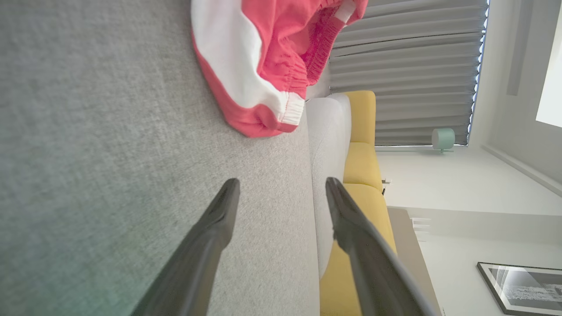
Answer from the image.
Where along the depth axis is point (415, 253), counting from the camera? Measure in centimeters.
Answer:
142.1 cm
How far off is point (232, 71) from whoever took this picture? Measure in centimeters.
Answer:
10.9 cm
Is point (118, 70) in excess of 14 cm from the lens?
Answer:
No
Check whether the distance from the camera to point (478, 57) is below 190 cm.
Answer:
No
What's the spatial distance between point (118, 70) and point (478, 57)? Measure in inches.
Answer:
162.7 in
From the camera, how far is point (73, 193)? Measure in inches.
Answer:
2.7 in
